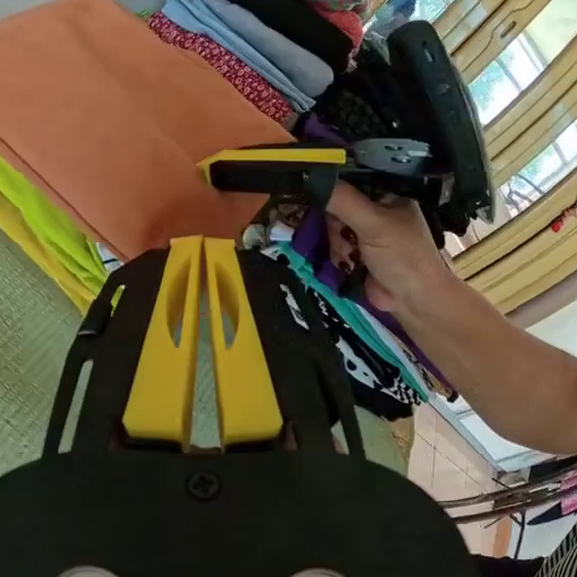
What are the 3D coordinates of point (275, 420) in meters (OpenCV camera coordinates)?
(-0.002, 0.030, 0.069)

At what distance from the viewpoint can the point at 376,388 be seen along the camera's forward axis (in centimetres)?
40.4

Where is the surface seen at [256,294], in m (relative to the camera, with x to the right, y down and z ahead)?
(-0.010, 0.002, 0.097)

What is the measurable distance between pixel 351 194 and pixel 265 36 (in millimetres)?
424

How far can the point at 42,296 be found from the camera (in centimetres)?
19.0

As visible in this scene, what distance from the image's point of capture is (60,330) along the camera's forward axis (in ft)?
0.630

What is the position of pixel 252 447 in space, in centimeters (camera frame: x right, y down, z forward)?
(-0.6, 3.6, 6.5)

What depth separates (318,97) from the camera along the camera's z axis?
1.681ft

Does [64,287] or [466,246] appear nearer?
[64,287]

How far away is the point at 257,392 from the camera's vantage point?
0.073m

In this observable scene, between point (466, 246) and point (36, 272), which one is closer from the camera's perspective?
point (36, 272)

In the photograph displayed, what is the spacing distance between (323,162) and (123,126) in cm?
14.0

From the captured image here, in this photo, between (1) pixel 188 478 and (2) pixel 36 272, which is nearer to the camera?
(1) pixel 188 478

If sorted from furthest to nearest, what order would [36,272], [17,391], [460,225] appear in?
[460,225]
[36,272]
[17,391]

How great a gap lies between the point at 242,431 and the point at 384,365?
36.7 cm

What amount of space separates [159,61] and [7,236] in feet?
0.723

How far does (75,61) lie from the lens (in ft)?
0.554

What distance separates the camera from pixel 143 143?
180 mm

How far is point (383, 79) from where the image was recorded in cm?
47.7

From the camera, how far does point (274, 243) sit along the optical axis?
1.176 ft

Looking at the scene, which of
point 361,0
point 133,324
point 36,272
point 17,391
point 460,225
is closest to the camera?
point 133,324

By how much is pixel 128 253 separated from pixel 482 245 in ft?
4.043

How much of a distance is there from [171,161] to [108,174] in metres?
0.044
